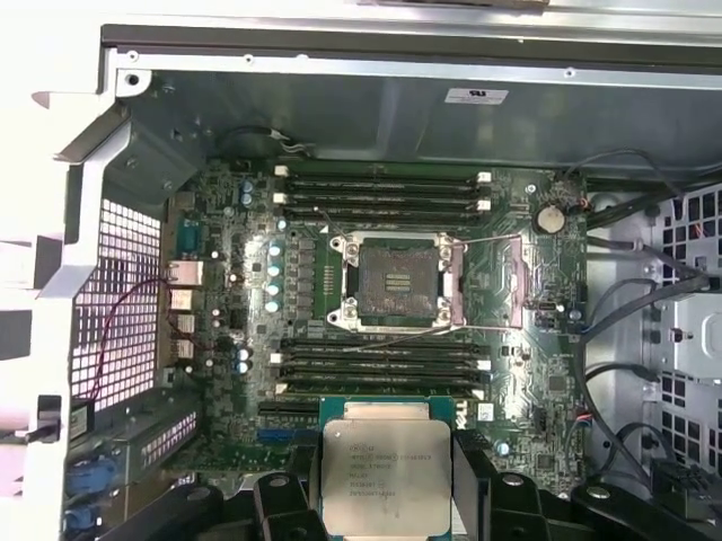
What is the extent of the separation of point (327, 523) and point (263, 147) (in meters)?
0.252

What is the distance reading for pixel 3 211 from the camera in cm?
35.4

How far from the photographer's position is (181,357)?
0.323 metres

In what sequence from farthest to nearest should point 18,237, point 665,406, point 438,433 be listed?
point 665,406, point 18,237, point 438,433

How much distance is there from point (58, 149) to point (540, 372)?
32.8 centimetres

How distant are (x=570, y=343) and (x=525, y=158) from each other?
0.143 meters

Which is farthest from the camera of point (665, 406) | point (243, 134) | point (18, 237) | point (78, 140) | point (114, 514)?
point (665, 406)

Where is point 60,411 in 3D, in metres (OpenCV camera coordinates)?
(-0.124, 0.056, 0.182)

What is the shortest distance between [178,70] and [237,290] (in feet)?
0.578

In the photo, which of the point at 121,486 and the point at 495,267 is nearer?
the point at 121,486

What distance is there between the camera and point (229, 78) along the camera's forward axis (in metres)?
0.201

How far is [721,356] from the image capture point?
0.252 meters

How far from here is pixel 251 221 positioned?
0.338 metres

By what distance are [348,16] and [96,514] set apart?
0.266 metres

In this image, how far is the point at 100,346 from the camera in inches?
9.03

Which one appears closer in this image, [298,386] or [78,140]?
[78,140]

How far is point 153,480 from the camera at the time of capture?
250mm

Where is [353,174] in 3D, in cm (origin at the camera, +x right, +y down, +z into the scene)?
(-0.5, -7.7, 33.8)

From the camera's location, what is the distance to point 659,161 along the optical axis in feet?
1.044

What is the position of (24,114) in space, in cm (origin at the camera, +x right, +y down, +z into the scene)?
(-27.4, -13.2, 35.9)

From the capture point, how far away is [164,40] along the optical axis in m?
0.189

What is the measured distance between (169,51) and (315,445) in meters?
0.172

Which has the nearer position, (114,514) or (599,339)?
(114,514)
